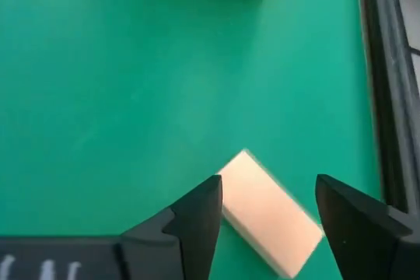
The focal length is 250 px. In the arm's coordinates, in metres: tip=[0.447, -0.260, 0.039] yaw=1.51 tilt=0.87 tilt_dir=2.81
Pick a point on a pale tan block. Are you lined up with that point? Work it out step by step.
Pale tan block: pixel (268, 219)
Spot straight below the gripper: (248, 199)
Offset right in the picture ≈ 0.011 m
Offset up in the picture ≈ -0.009 m
Picture right, in the arm's axes = (cos(yaw), sin(yaw)) = (cos(1.51), sin(1.51)) = (0.061, 0.998)
Picture up, in the arm's axes = (-sin(yaw), cos(yaw)) = (-0.998, 0.061)
Move = offset right * picture right + offset up * picture up = 0.011 * (0.061, 0.998) + (-0.009) * (-0.998, 0.061) = (0.010, 0.010) m
Target = tip + move = (0.447, -0.260) + (0.010, 0.010) = (0.457, -0.250) m
Distance to move = sqrt(0.010^2 + 0.010^2) = 0.014 m
Lined up (within 0.02 m)? 0.014 < 0.02, so yes
